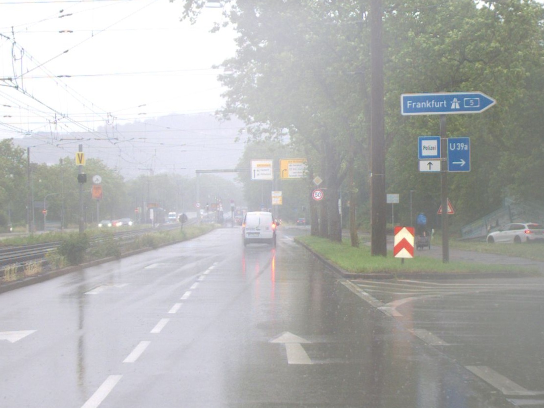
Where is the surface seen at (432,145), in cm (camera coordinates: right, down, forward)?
(422, -153, 4445)

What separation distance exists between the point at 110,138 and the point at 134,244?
24.5ft

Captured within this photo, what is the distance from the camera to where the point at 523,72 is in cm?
5562

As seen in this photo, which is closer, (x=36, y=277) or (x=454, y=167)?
(x=36, y=277)

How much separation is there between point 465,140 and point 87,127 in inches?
497

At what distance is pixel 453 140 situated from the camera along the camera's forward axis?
4472 centimetres

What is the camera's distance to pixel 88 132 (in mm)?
51385

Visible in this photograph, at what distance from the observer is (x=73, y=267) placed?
44360 mm

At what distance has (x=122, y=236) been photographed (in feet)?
189

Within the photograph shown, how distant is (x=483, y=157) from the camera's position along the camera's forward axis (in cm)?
4470

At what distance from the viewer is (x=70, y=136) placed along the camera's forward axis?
51214 mm

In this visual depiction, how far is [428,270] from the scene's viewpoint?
135 feet

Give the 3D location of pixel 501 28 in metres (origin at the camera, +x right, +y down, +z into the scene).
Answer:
(7.59, -5.74, 55.92)

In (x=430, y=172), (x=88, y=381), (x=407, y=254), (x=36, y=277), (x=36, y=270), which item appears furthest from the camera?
(x=88, y=381)

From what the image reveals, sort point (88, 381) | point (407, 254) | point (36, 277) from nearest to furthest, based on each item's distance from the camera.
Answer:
point (36, 277), point (407, 254), point (88, 381)

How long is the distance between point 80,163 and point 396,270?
45.7 ft

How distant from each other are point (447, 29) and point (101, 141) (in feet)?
42.0

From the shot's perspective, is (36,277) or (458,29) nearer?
(36,277)

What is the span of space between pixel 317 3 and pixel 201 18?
255 inches

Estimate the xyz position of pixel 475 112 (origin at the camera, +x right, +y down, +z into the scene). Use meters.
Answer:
(5.37, -2.39, 44.67)

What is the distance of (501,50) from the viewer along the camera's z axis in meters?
55.6

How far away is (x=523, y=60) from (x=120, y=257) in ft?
48.8

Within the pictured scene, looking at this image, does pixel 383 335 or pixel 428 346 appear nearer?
pixel 428 346
